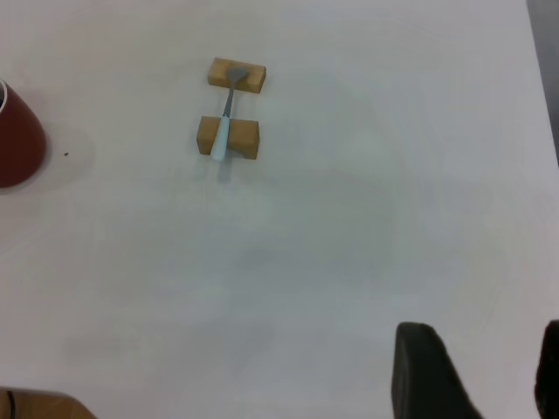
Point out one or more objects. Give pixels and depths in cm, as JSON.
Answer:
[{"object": "blue spoon", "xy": [224, 131], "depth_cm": 50.7}]

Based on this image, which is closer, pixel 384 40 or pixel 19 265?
pixel 19 265

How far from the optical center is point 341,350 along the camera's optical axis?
1.415 ft

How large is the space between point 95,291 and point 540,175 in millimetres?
423

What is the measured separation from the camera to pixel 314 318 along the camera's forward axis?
0.444 m

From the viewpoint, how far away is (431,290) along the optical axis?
0.457m

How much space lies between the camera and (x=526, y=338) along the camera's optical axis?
17.24 inches

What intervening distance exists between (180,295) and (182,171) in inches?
4.99

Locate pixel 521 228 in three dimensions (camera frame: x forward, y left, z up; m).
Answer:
(0.487, -0.223, -0.013)

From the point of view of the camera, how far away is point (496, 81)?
1.876 ft

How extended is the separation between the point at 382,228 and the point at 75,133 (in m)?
0.315

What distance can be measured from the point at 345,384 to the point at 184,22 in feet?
1.419

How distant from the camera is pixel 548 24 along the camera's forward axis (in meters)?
0.744

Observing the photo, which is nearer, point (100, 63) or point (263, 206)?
point (263, 206)

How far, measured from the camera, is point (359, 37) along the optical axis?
0.602 meters

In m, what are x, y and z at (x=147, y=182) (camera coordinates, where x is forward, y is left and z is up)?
(0.507, 0.122, 0.030)

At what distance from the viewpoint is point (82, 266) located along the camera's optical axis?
18.29 inches

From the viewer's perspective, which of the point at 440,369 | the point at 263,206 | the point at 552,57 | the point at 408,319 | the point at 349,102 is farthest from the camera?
the point at 552,57
